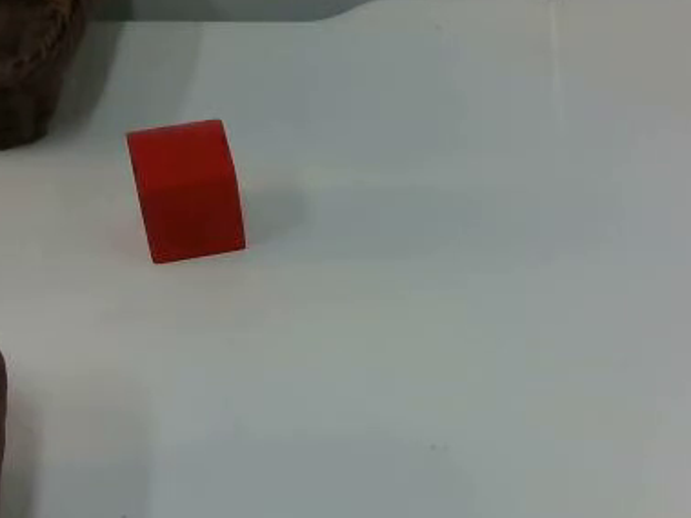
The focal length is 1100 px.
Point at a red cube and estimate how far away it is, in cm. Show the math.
Pixel: (182, 162)
Edge pixels: (174, 126), (200, 256)
Size in the image = sqrt((200 - 174)^2 + (256 - 126)^2) = 133 px
Actual size: about 6.5 cm
Depth = focal length * actual size / size in the image = 1100 * 6.5 / 133 = 53.8 cm
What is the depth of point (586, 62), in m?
0.667
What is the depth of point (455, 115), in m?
0.639
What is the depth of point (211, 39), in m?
0.700
